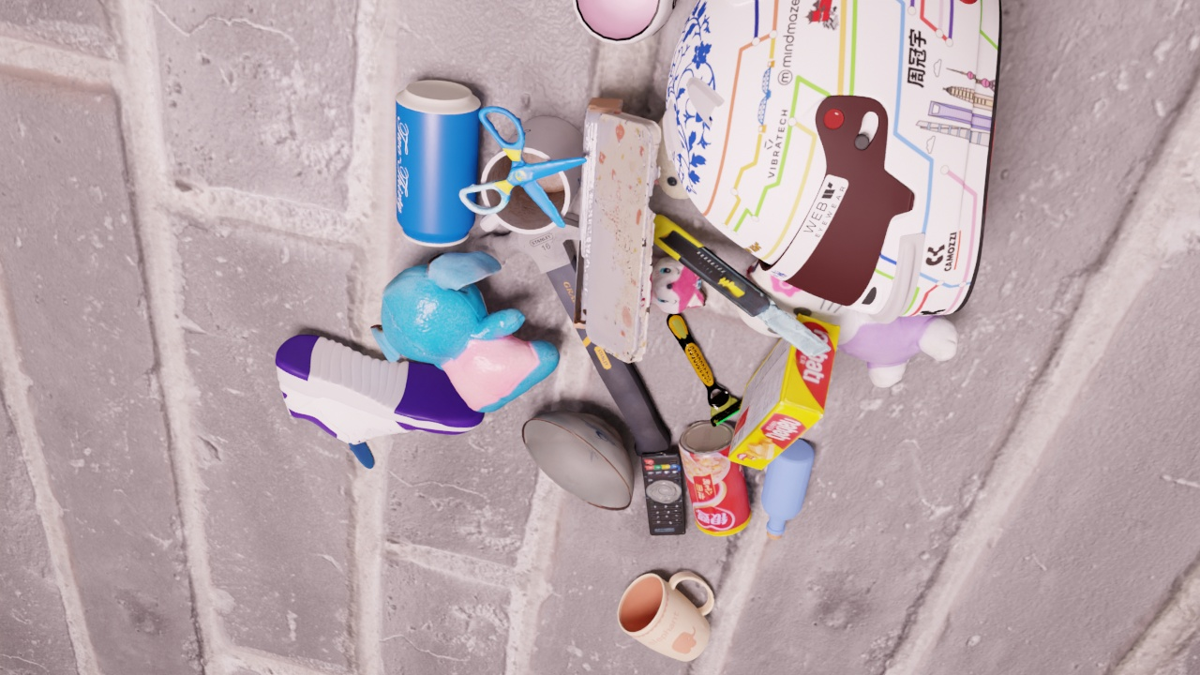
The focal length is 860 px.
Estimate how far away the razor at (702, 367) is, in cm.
93.8
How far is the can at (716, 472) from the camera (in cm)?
98.5
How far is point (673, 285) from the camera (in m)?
0.847
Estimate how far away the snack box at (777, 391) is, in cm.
84.5
